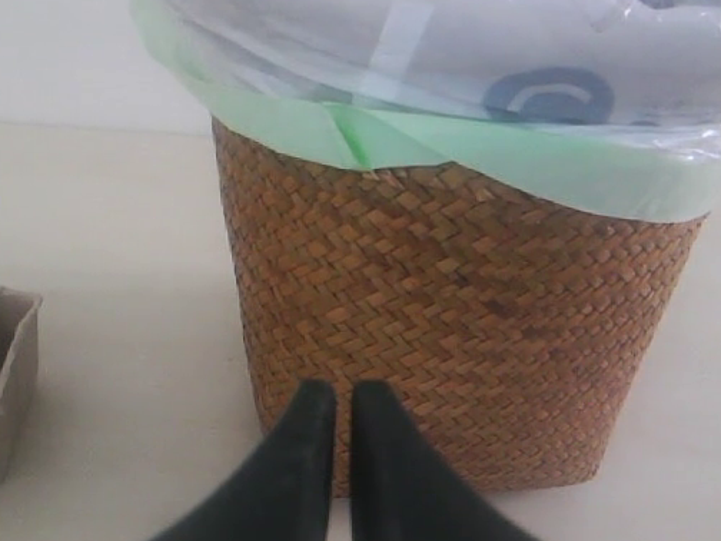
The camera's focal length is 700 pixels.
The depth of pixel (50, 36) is 20 inches.
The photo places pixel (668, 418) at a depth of 13 inches.
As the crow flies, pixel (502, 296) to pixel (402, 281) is 1 inch.
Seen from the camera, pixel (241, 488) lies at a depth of 3 inches.
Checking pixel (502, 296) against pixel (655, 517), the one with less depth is pixel (502, 296).
